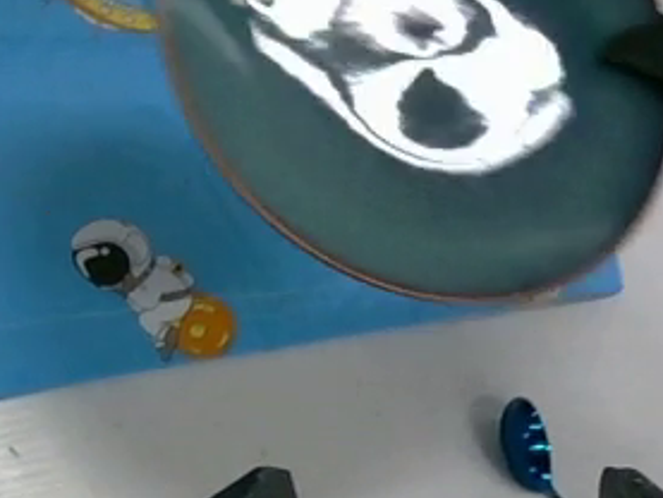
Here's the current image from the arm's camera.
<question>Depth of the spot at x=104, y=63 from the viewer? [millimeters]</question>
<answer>495 mm</answer>
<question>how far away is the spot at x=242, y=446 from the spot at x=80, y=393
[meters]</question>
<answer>0.074 m</answer>
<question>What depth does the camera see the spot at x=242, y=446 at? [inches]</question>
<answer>16.9 in</answer>
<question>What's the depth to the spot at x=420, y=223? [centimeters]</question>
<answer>34.0 cm</answer>
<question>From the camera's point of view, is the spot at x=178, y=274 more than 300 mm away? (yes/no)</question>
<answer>Yes</answer>
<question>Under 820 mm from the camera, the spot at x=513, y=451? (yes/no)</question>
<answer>Yes</answer>
